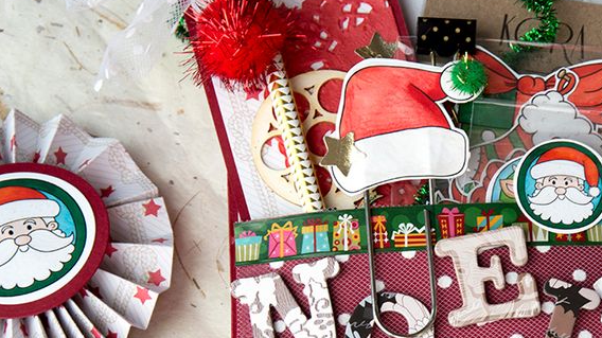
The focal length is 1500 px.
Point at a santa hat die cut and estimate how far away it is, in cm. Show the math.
Position in the image: (396, 125)
Edges: (326, 165), (463, 86)
Apparent span = sqrt((463 - 326)**2 + (165 - 86)**2) = 158 px
True span ~ 4.7 cm
Depth = focal length * true span / apparent span = 1500 * 4.7 / 158 = 44.6 cm
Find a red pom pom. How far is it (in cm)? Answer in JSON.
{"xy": [240, 33], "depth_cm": 44.5}
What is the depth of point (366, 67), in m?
0.451
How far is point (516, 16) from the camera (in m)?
0.461
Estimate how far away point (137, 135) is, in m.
0.493
